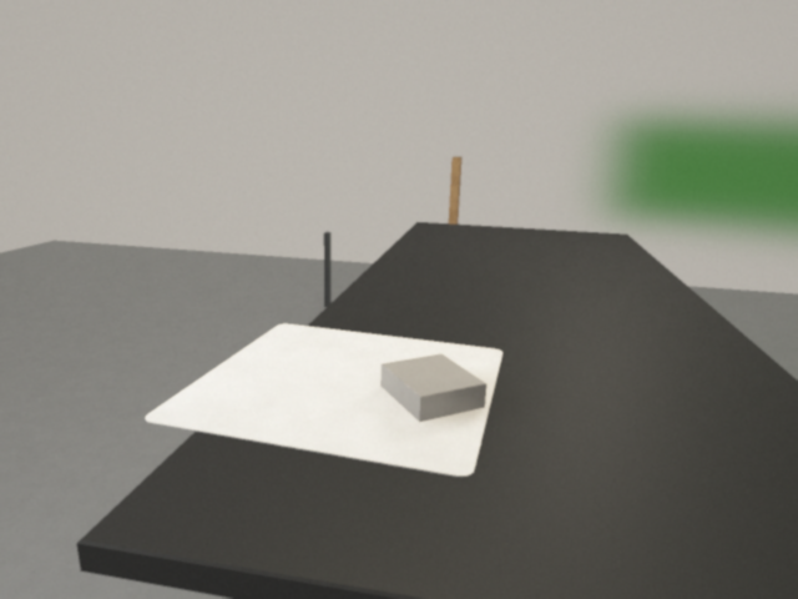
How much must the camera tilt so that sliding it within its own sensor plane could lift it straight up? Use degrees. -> 16°
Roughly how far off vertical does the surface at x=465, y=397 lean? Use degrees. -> 0°
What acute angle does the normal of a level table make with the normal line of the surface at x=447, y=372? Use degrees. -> 0°
